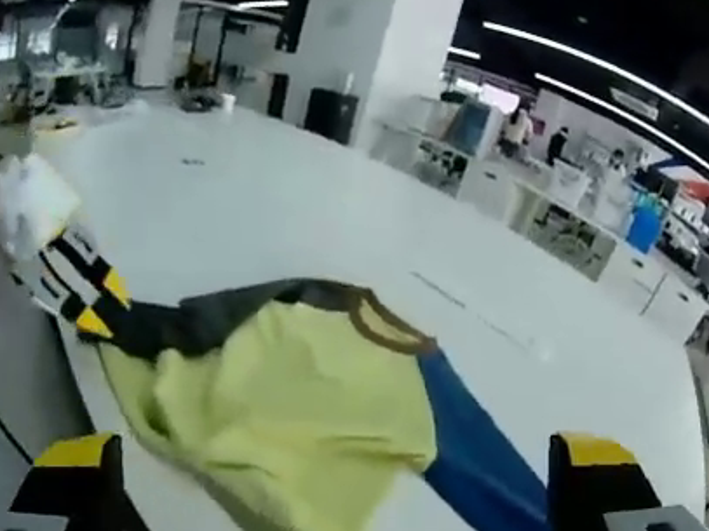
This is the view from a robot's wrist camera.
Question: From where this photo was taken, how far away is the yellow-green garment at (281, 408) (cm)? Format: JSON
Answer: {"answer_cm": 34.5}

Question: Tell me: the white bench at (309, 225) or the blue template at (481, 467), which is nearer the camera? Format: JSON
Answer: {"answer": "blue template"}

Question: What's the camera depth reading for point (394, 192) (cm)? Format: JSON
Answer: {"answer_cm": 108.6}

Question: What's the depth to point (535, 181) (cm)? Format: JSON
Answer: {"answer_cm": 237.8}

